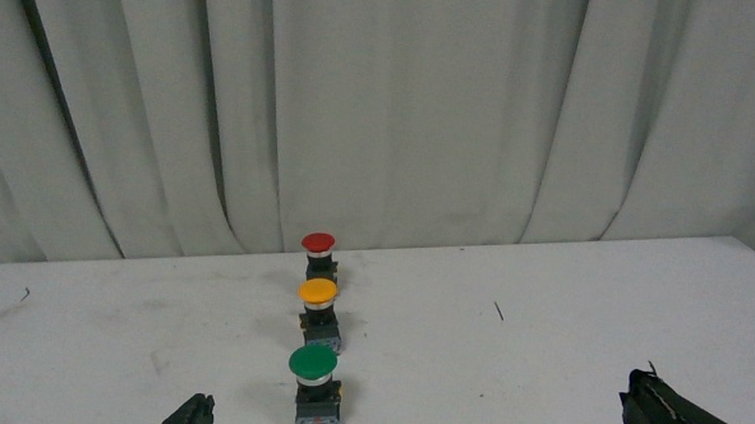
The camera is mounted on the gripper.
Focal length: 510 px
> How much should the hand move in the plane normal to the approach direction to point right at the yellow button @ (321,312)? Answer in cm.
4.5 cm to the left, 20.4 cm down
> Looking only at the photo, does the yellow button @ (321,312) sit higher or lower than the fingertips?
higher
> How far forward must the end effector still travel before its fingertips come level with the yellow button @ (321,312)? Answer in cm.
33.9 cm
